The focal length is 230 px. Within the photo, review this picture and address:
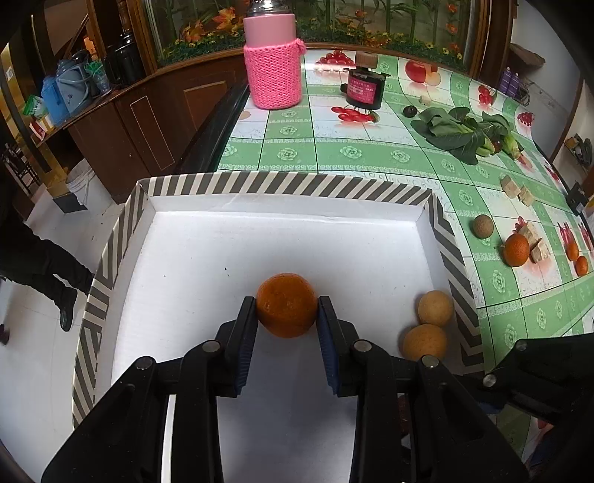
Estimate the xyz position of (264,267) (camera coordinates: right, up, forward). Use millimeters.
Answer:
(-14, -16, 147)

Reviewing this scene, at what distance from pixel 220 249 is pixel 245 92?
0.31 metres

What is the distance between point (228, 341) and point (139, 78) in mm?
1295

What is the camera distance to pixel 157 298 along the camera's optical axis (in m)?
0.13

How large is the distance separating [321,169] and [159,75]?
3.803ft

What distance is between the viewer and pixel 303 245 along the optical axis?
156 mm

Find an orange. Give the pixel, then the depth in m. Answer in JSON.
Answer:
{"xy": [286, 305], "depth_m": 0.105}

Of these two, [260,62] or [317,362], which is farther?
[260,62]

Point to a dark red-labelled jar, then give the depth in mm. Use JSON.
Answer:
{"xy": [364, 88], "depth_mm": 262}

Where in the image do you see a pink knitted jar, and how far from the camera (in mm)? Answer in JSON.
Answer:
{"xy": [274, 61], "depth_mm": 222}

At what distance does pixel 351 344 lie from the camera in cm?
7.9

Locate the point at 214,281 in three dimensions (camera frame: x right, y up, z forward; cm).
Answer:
(-4.6, -2.5, 14.1)

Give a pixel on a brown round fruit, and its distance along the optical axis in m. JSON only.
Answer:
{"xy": [482, 226], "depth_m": 0.149}

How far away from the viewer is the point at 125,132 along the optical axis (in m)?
0.87

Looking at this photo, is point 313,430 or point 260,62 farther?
point 260,62

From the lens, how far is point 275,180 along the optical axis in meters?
0.15

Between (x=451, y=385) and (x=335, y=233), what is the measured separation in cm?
12.5

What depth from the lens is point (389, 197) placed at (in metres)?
0.15

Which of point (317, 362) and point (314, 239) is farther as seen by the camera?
point (314, 239)

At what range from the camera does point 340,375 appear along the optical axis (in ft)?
0.23

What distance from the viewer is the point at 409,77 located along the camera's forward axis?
33.1 cm
